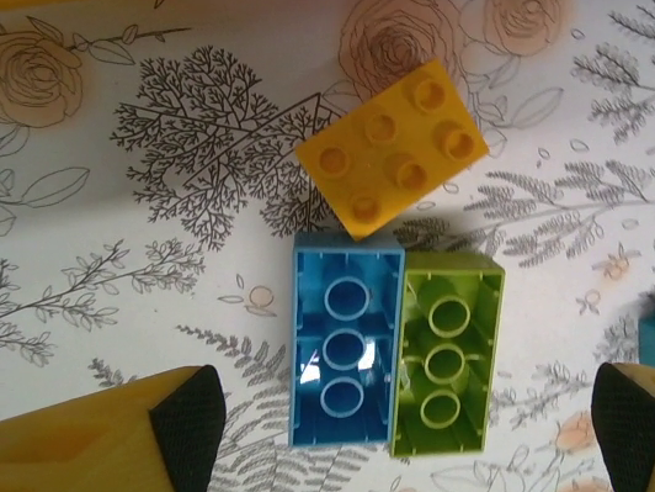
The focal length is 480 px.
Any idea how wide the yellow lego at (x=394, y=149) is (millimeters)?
Something like 31 mm.
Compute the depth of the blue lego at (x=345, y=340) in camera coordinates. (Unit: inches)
Its depth is about 5.7 in.
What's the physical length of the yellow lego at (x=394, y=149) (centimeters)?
Maybe 4.8 cm.
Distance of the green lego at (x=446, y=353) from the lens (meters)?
Looks like 0.154 m.
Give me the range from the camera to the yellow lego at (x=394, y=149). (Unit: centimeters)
Estimated at 13.5 cm.
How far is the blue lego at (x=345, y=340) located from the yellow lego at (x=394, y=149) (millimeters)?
~59 mm
